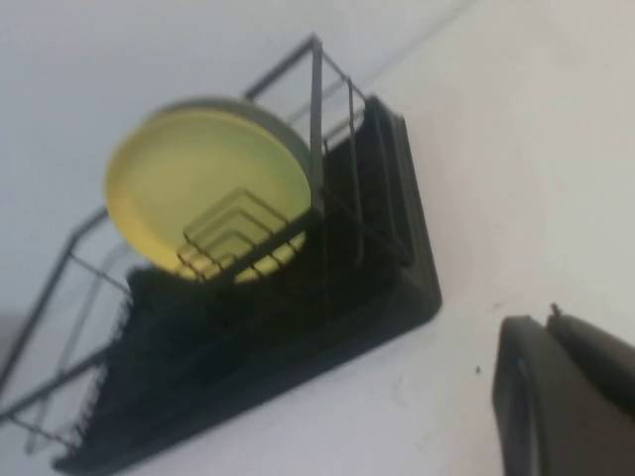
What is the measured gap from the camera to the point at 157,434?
54.3 centimetres

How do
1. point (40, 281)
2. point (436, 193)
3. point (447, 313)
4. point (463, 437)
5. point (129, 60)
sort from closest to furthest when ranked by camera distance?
point (463, 437), point (447, 313), point (436, 193), point (129, 60), point (40, 281)

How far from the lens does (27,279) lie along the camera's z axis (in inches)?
39.08

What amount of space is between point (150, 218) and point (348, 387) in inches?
10.47

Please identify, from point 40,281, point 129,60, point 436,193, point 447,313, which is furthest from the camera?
point 40,281

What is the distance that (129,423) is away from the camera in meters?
0.570

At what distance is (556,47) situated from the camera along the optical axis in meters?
0.524

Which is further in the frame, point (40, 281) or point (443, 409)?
point (40, 281)

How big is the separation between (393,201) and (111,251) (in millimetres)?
594

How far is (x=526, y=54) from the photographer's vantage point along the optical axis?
21.66 inches

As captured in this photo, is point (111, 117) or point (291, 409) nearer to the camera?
point (291, 409)

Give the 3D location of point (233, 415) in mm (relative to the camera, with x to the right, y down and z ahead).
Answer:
(-64, 145, 511)

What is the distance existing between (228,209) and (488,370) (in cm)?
29.0

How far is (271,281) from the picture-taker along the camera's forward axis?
54.7 cm

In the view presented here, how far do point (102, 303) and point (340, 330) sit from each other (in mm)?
606

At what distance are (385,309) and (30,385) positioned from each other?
0.732 meters

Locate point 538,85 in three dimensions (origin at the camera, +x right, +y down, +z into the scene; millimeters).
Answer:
(192, -134, 508)

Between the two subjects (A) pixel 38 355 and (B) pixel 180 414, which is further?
(A) pixel 38 355

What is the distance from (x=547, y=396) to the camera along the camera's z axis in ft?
0.274

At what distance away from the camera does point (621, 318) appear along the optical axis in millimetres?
326

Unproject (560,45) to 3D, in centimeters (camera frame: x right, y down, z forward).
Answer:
(21.6, -17.3, 52.3)

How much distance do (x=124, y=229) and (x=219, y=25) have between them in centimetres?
28.1

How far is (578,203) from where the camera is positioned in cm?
39.7
